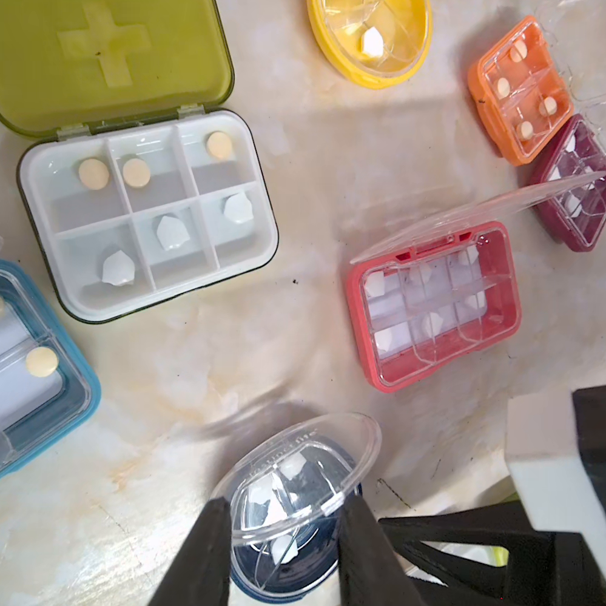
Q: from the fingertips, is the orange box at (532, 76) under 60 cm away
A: Yes.
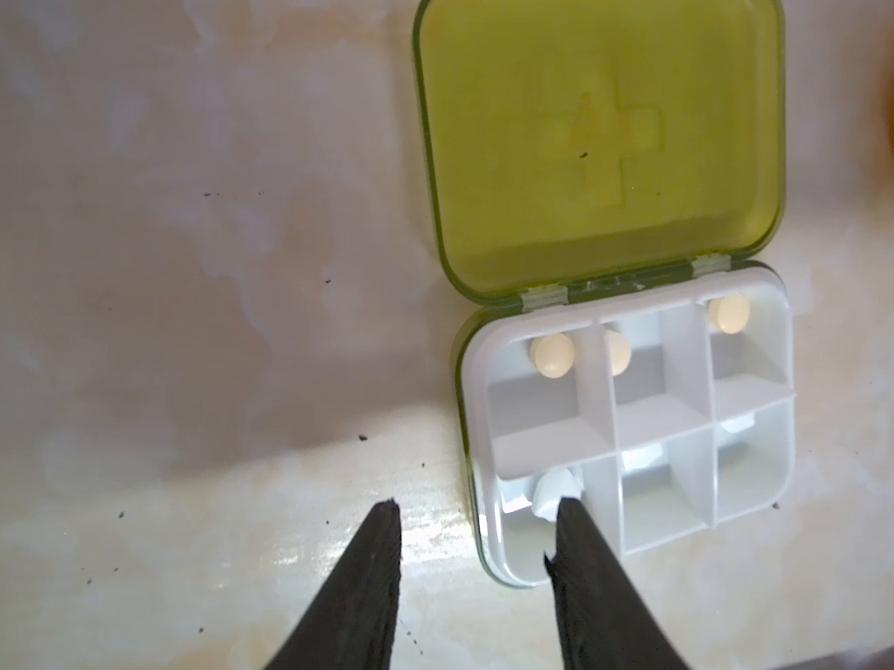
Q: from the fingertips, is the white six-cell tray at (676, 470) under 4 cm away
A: No.
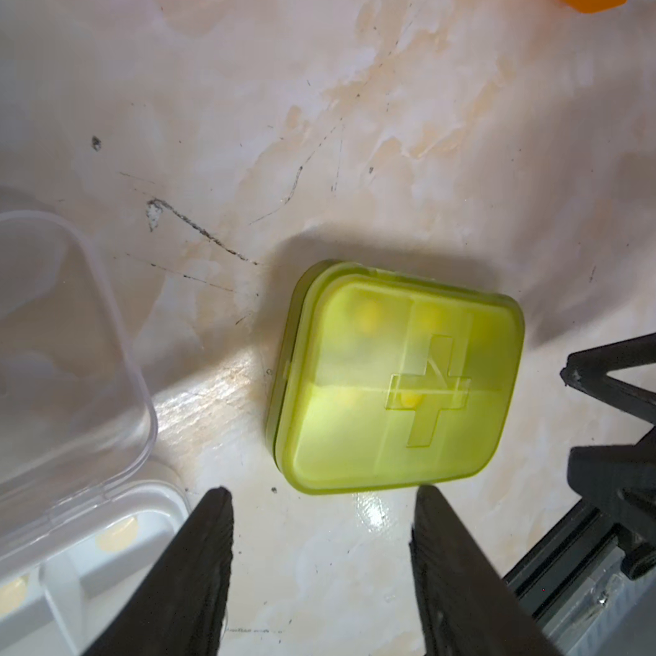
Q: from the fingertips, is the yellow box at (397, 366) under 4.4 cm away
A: No.
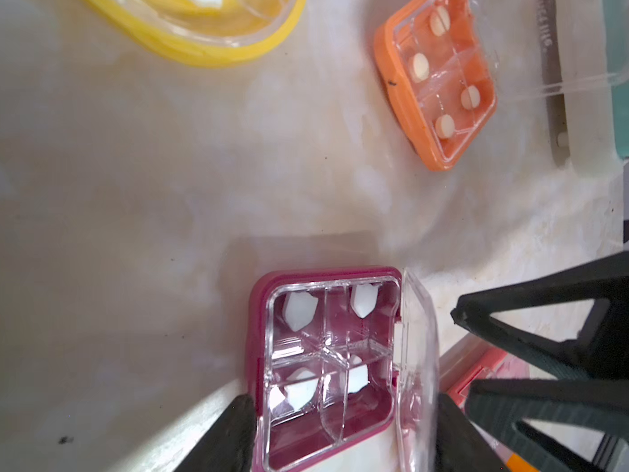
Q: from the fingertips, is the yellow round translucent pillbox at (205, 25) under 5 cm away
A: No.
